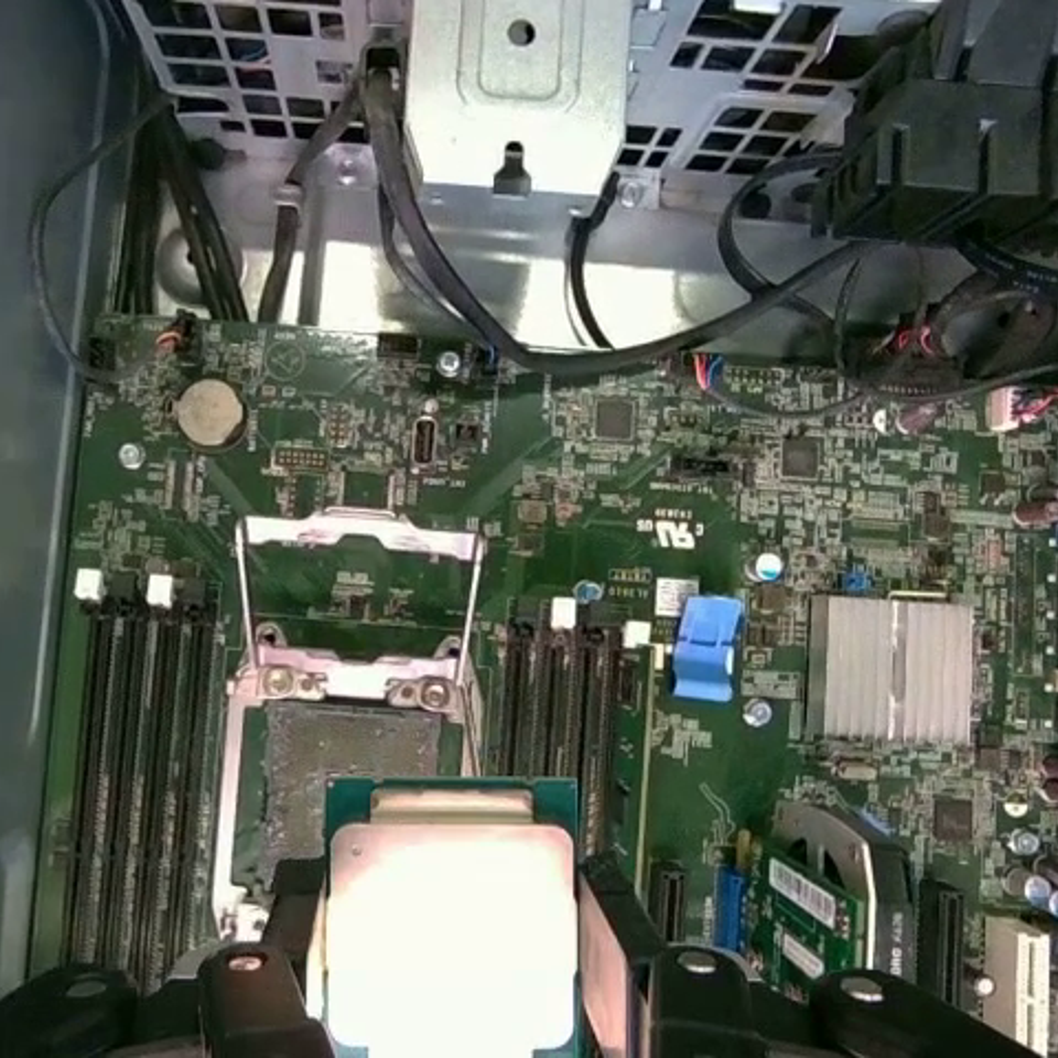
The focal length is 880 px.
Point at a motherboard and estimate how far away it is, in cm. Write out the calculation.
Position in the image: (364, 552)
Edge pixels: (61, 645), (1052, 716)
Span in the image = √((1052 - 61)² + (716 - 645)²) = 994 px
Physical span ≈ 30.0 cm
Depth = focal length · physical span / span in the image = 880 · 30.0 / 994 = 26.6 cm
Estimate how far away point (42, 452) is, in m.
0.246
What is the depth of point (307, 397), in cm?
26.8
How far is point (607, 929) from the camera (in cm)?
12.7
